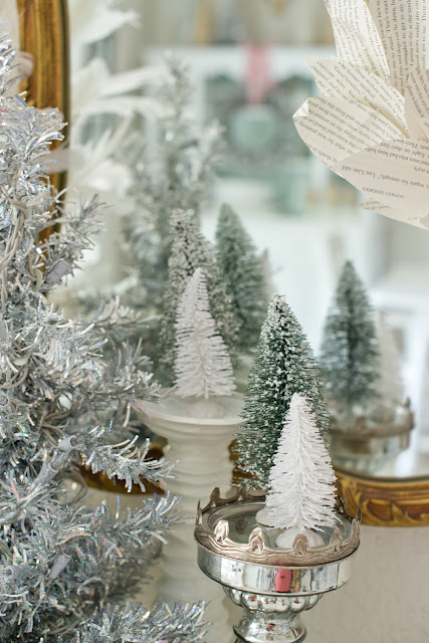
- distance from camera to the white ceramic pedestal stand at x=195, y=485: 98 centimetres.
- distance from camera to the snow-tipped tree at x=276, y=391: 86 centimetres.
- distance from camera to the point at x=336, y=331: 117 centimetres.
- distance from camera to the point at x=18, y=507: 82 centimetres.
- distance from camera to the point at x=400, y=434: 116 centimetres.
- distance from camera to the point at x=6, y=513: 82 centimetres.
